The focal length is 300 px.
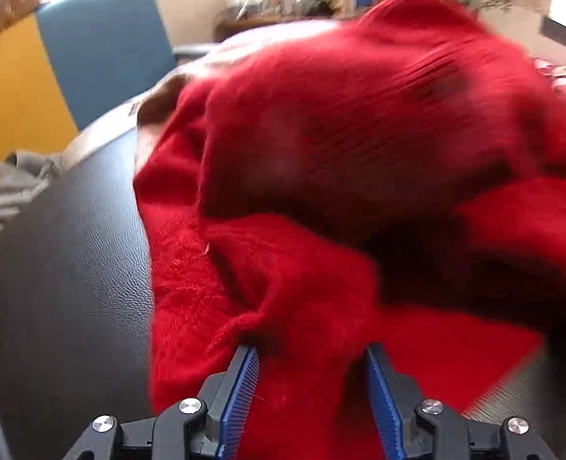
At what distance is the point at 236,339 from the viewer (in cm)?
11.6

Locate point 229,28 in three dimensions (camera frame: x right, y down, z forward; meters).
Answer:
(-0.243, -0.863, 1.063)

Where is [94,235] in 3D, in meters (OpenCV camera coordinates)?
(-0.189, 0.000, 0.260)

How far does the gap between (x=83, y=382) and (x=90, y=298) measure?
7.2cm

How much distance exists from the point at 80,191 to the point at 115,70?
61.5 centimetres

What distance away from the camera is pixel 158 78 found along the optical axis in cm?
80.4

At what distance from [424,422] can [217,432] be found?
0.057 metres

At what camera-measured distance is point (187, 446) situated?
59mm

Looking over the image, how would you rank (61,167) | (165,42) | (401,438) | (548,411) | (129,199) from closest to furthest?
(401,438)
(548,411)
(129,199)
(61,167)
(165,42)

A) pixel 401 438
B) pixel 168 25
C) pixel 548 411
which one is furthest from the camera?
pixel 168 25

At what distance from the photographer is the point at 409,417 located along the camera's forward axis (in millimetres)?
68

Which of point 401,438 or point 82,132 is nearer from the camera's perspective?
point 401,438

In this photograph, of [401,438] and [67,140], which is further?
[67,140]

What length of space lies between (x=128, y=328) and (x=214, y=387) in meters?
0.135

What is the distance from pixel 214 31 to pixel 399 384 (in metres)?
1.422

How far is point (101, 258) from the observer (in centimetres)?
23.8

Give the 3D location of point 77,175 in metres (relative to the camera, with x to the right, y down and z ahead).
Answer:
(-0.296, -0.087, 0.358)

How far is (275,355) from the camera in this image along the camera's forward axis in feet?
0.381

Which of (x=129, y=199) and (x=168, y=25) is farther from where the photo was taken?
(x=168, y=25)

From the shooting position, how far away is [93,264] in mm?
234

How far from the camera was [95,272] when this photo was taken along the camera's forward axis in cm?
22.7

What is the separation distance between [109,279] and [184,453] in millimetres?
206

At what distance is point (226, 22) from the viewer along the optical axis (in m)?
1.057
